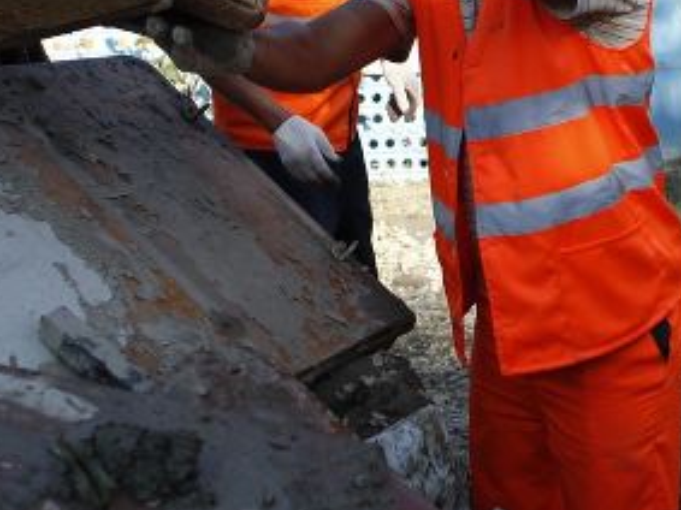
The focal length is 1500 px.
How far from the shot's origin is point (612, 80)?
243 cm

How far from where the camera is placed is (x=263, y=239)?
2478 mm

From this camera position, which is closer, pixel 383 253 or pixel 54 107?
pixel 54 107

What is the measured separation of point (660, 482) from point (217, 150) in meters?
0.96

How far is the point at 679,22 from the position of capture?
10.2 meters

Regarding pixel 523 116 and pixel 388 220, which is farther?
pixel 388 220

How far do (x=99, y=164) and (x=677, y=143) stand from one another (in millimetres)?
8542

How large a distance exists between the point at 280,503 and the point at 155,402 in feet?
0.67

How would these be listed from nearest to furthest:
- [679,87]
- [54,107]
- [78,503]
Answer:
1. [78,503]
2. [54,107]
3. [679,87]

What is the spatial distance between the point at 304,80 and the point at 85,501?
1.44m

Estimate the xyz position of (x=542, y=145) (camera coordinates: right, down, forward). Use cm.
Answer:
(33, -18, 242)

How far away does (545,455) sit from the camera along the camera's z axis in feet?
8.88

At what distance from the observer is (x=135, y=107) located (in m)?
2.63

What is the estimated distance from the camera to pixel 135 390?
5.98 ft

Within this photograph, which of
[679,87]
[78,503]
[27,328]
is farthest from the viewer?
[679,87]

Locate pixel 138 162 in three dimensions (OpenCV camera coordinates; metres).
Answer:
(-0.32, -0.15, 2.46)

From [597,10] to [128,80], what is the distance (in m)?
0.86

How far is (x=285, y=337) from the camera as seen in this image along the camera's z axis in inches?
89.6

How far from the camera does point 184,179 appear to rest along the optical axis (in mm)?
2504

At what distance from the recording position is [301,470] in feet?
5.54

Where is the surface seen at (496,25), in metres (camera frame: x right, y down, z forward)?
(0.26, -0.38, 2.48)

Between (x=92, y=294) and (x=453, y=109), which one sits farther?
(x=453, y=109)

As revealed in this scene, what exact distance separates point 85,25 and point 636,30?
91 centimetres
